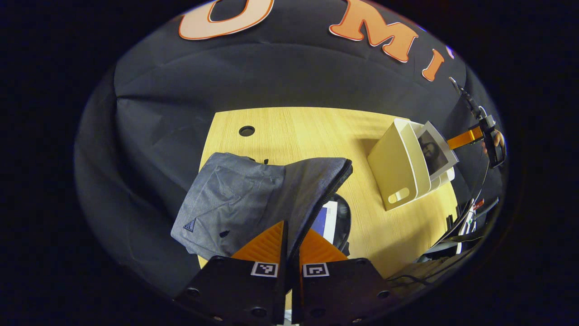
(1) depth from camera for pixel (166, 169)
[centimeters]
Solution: Somewhere near 56.6 cm.
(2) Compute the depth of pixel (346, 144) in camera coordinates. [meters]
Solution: 0.488 m, roughly.
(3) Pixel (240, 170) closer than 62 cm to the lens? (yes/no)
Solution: yes
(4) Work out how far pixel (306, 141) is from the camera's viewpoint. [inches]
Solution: The camera is 18.8 in from pixel (306, 141).
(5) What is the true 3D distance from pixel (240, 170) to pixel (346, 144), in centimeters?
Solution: Straight line: 37.2 cm.
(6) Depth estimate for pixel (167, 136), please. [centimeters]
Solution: I'd say 50.7 cm.
